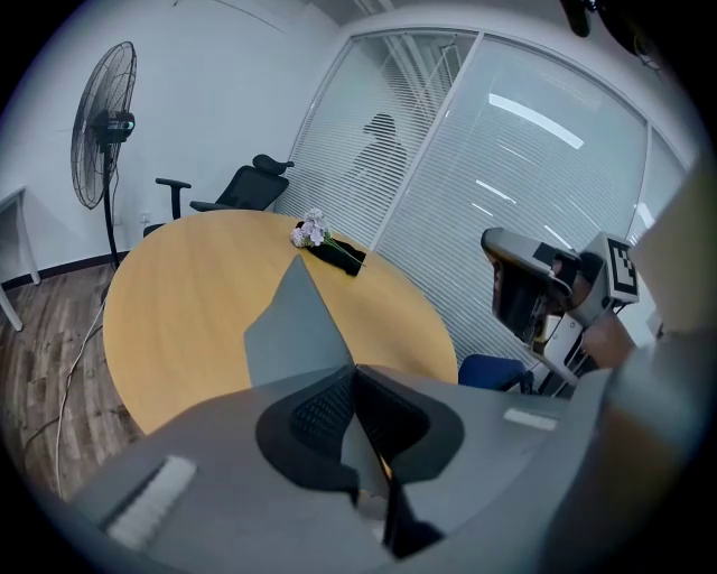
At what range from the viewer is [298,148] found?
3.923ft

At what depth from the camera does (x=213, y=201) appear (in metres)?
1.137

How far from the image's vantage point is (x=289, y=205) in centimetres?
134.1

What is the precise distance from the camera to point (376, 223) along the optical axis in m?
0.937

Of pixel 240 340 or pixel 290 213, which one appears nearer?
pixel 240 340

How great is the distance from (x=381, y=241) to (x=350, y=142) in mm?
718

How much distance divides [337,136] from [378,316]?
1.260 metres

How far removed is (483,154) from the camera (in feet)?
1.835

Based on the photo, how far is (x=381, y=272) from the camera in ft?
2.415

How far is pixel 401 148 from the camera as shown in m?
0.766

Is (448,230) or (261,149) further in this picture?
(261,149)

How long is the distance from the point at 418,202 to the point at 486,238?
757 mm

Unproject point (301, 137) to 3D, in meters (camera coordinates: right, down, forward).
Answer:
(-0.442, -1.247, 1.147)

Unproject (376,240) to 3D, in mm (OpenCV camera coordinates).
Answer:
(134, -241, 943)

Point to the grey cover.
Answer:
[294,332]

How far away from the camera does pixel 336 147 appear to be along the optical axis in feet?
3.262

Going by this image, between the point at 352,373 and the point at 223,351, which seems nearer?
the point at 352,373

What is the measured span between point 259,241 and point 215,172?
1.258 m
